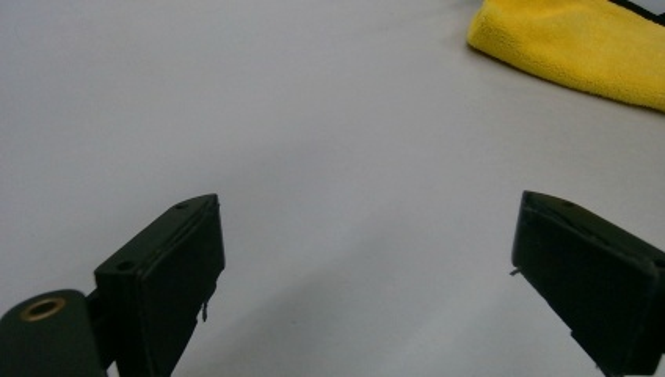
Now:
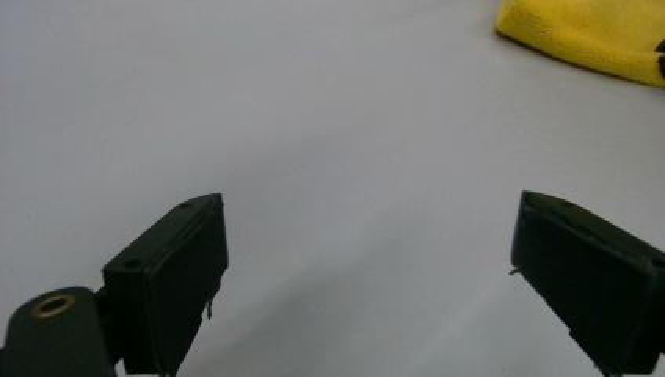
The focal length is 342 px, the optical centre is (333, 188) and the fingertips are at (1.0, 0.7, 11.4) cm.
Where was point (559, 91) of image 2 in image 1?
[527, 104]
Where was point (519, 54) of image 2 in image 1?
[490, 68]
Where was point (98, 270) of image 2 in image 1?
[89, 273]
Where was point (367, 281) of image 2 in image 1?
[359, 283]
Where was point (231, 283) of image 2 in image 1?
[226, 284]
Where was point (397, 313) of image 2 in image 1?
[390, 315]
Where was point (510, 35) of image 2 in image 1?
[481, 49]
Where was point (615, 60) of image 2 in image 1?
[577, 74]
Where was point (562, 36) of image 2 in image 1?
[528, 51]
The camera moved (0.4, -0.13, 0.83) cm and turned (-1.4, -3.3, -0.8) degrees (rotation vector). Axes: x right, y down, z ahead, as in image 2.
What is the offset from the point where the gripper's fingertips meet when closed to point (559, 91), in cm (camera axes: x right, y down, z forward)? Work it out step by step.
In image 1: (527, 104)
Lens distortion: small
With the camera's turn undone = (527, 104) rotated by (1.4, 3.3, 0.8) degrees = (557, 95)
Parallax in y = 95 - 91 = 4 px, too small to triangulate
Depth by eye ~ 23.9 cm
Right of the camera ~ 16.0 cm
Down from the camera ~ -6.9 cm
Offset = (right, down, depth) - fingertips = (16.0, -6.9, 23.9) - (1.0, 0.7, 11.4) = (15.0, -7.6, 12.5) cm
Would the fingertips close on that exact spot? no
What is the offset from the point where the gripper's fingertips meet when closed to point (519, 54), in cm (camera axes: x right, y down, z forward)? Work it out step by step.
In image 1: (490, 68)
Lens distortion: small
With the camera's turn undone = (490, 68) rotated by (1.4, 3.3, 0.8) degrees = (518, 57)
Parallax in y = 57 - 54 = 3 px, too small to triangulate
Depth by eye ~ 26.8 cm
Right of the camera ~ 14.8 cm
Down from the camera ~ -10.6 cm
Offset = (right, down, depth) - fingertips = (14.8, -10.6, 26.8) - (1.0, 0.7, 11.4) = (13.8, -11.3, 15.4) cm
Would the fingertips close on that exact spot? no
